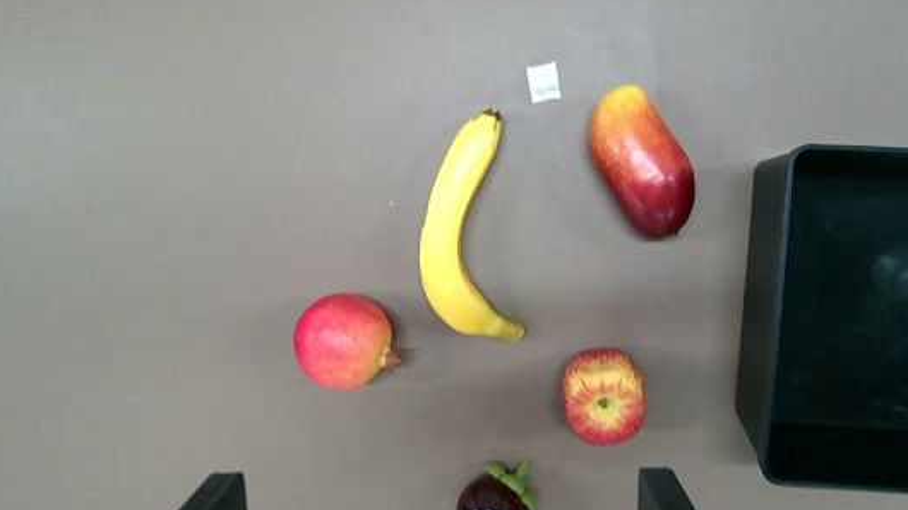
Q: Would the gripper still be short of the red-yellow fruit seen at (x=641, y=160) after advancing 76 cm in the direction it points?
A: no
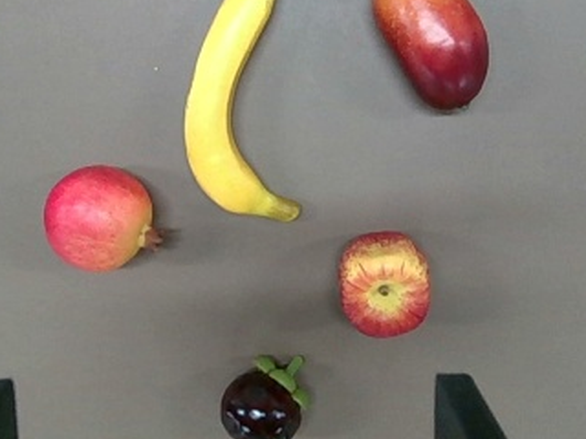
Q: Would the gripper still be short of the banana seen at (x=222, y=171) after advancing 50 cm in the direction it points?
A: no
